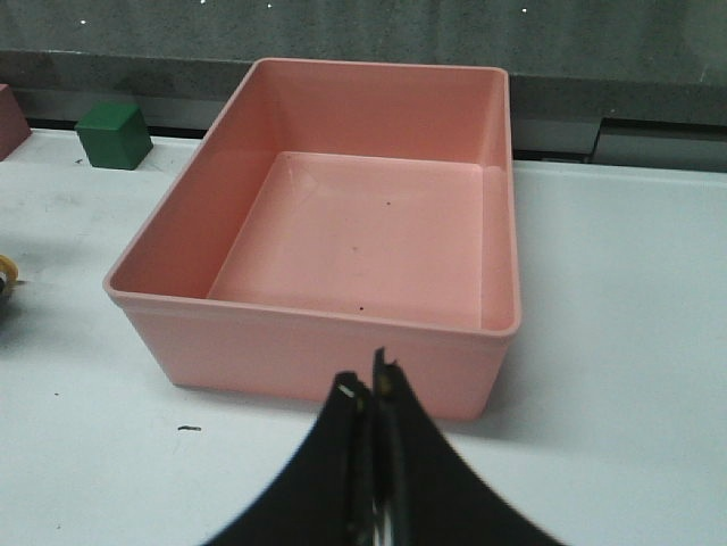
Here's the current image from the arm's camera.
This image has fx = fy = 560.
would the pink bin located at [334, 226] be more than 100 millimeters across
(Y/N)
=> Y
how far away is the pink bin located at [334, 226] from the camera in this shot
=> About 511 millimeters
